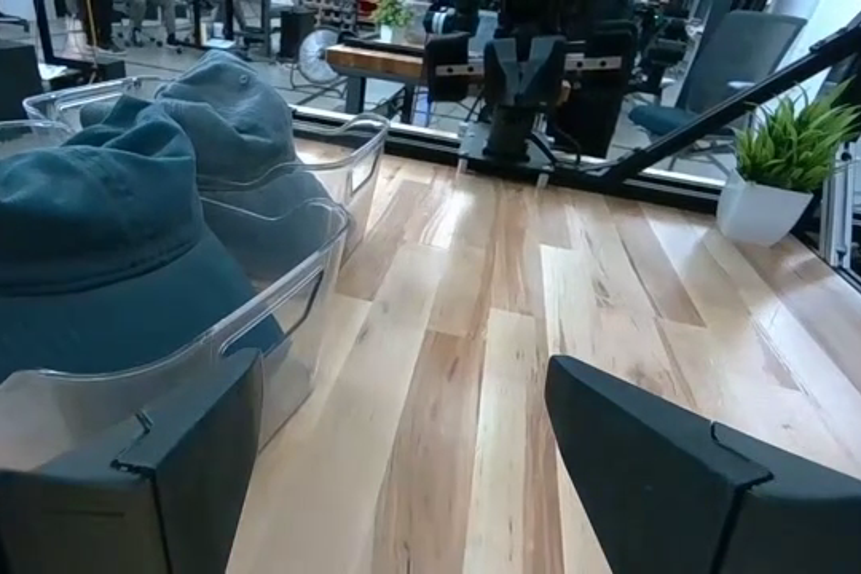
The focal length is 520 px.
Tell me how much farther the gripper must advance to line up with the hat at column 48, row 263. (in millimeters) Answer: 98 mm
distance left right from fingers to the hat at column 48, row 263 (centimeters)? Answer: left 14.0 cm
